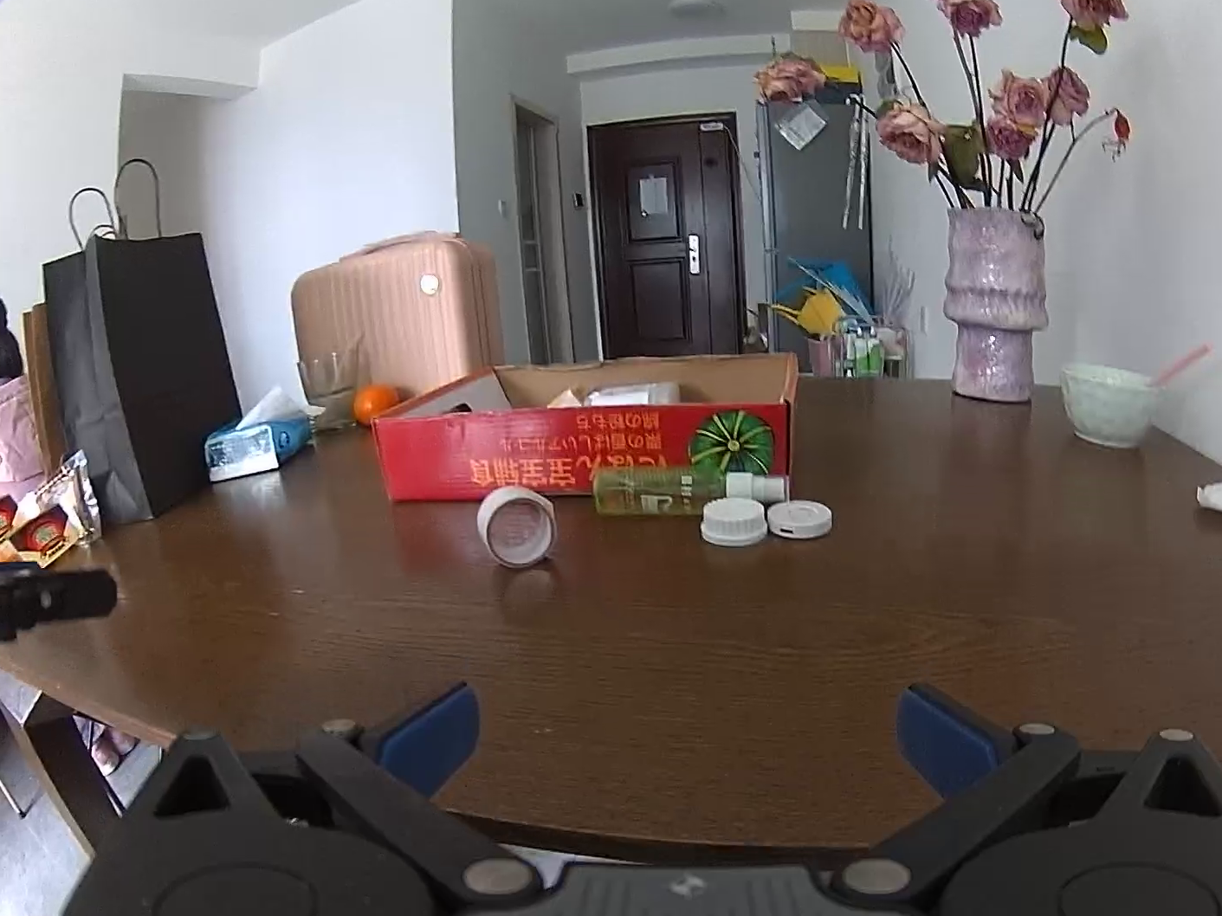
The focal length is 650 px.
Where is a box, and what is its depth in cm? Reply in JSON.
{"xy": [483, 432], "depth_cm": 45.0}
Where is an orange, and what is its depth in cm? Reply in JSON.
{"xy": [373, 393], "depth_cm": 76.1}
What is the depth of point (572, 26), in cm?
322.4
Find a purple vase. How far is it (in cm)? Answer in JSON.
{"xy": [993, 303], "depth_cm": 66.6}
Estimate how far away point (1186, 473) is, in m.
0.471
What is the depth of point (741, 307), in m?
4.831
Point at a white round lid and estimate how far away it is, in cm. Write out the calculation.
Position in the image: (792, 518)
Edges: (767, 519), (831, 519)
Span in the image = 831 - 767 = 64 px
Actual span ≈ 3.9 cm
Distance from the camera = focal length × actual span / span in the image = 650 × 3.9 / 64 = 39.6 cm
